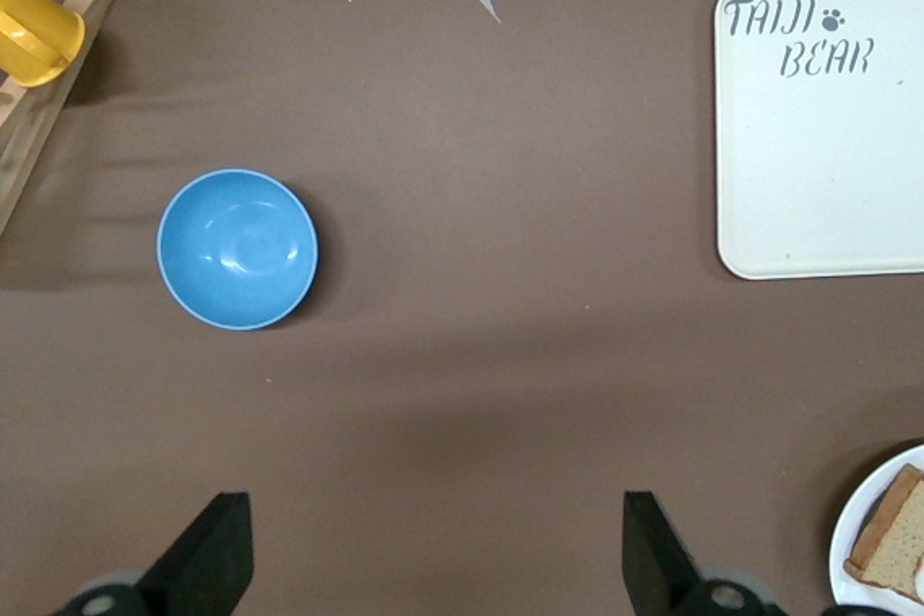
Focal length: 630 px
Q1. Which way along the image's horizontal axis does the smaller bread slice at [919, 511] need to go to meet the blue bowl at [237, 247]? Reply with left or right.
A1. left

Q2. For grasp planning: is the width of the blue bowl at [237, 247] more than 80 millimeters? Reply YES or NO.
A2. YES

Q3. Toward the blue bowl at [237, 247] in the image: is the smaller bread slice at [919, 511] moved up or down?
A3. up

